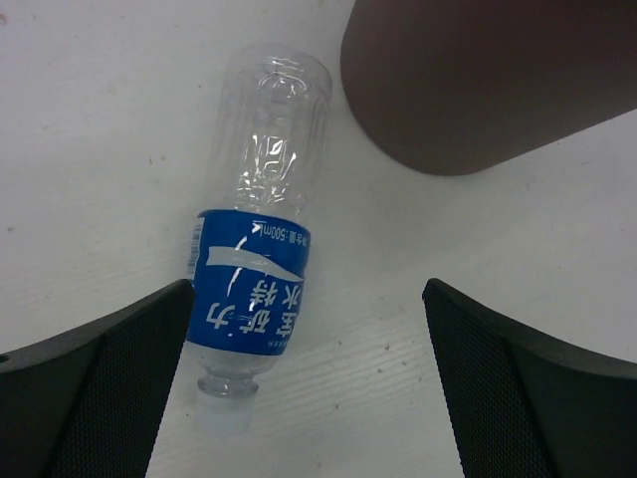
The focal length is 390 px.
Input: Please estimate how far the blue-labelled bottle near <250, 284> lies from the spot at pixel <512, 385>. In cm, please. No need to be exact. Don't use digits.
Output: Fourteen centimetres.
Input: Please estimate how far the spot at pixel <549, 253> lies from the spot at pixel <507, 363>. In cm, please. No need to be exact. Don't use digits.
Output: Twenty-seven centimetres.
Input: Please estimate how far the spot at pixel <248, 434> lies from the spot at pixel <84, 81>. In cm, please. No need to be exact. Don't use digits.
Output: Twenty-four centimetres.
